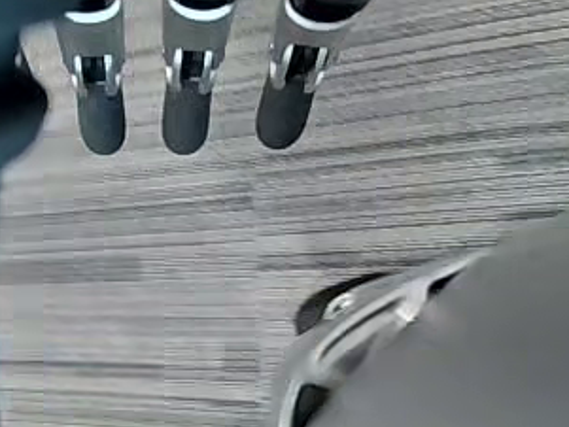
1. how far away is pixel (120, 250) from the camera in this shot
About 614 millimeters.
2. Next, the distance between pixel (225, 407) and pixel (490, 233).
About 286 millimeters.
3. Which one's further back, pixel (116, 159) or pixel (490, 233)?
Pixel (116, 159).
